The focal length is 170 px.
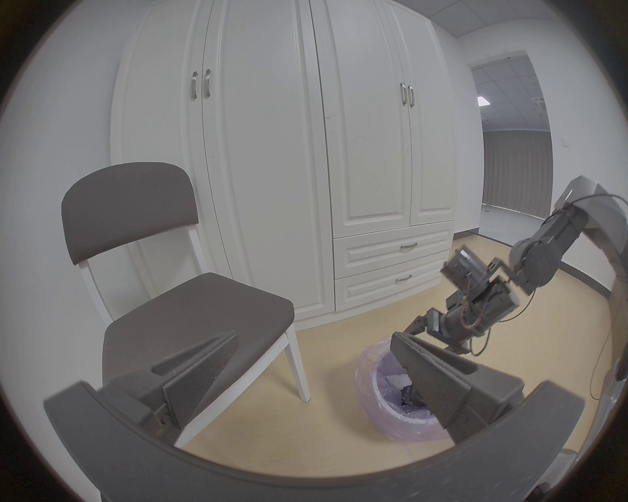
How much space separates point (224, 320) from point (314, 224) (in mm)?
436

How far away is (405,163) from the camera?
24.34 inches

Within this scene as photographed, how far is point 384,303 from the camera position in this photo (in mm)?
879

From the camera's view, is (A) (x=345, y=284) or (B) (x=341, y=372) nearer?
(B) (x=341, y=372)

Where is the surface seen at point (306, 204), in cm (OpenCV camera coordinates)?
(-2.5, -16.9, 57.7)

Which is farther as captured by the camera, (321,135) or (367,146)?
(367,146)

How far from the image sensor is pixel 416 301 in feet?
2.887

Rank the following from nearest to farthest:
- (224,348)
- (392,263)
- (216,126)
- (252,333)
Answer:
(224,348) < (252,333) < (216,126) < (392,263)

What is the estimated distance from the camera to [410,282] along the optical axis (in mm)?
872

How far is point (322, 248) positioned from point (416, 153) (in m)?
0.597

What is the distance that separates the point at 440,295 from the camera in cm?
88.6

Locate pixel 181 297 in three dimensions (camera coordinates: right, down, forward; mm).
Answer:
(-333, 113, 351)

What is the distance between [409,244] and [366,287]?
0.301 metres

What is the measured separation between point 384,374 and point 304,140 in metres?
0.740

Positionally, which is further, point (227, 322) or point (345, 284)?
point (345, 284)

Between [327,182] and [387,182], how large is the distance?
0.260m

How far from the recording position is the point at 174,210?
38.8 cm

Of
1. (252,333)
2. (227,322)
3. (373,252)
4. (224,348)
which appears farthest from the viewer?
(373,252)

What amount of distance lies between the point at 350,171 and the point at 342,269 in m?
0.393

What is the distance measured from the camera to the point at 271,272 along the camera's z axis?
2.071ft

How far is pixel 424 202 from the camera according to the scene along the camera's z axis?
713 mm

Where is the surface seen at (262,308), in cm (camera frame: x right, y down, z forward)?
(-10.0, 10.9, 31.4)

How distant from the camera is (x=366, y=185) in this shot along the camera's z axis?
61.0 cm
